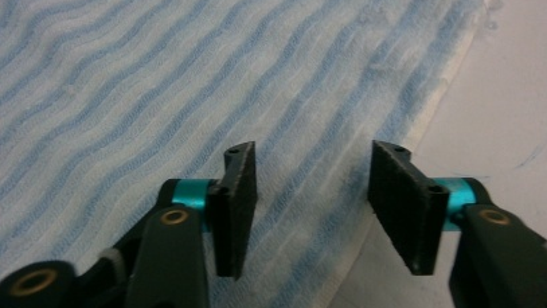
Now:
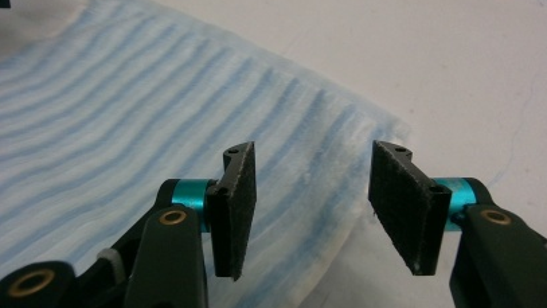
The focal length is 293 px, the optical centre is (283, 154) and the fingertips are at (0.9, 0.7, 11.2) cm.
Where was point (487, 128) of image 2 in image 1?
[523, 96]
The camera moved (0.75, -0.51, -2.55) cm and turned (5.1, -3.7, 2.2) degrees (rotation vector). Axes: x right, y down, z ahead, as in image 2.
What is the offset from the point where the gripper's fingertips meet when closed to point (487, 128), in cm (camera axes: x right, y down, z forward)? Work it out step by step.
Same point in image 1: (523, 96)
Lens distortion: small
Without the rotation = (523, 96) rotated by (-5.1, 3.7, -2.2) degrees = (550, 110)
Shift in x = 550 - 487 = 63 px
Pixels from centre = 550 - 283 = 267 px
Depth = (focal length * move right - pixels from centre * move ahead) / shift = (293 * 0.75 - 267 * (-2.55)) / 63 = (219.75 - (-680.85)) / 63 = 900.6 / 63 = 14.3 cm
Right of the camera = (x - centre x) * depth / focal length = (487 - 283) * 14.3 / 293 = 10.0 cm
Down from the camera = (y - centre y) * depth / focal length = (128 - 154) * 14.3 / 293 = -1.3 cm
From the fingertips = (right, down, depth) - fingertips = (10.0, -1.3, 14.3) - (0.9, 0.7, 11.2) = (9.1, -2.0, 3.1) cm
Between the fingers? no
